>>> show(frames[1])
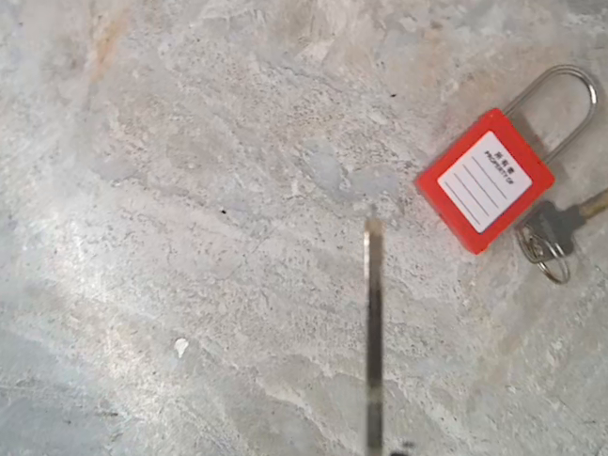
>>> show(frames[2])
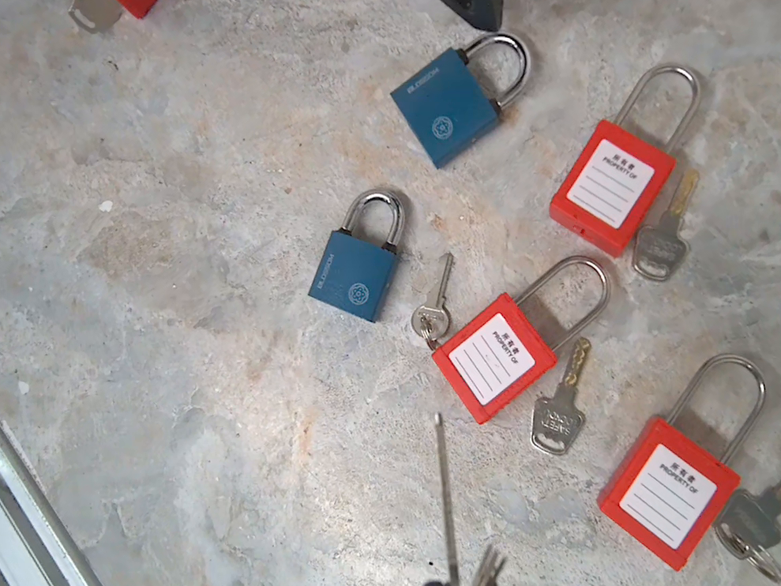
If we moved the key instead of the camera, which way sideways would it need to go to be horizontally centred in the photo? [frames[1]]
left
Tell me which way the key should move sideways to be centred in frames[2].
left
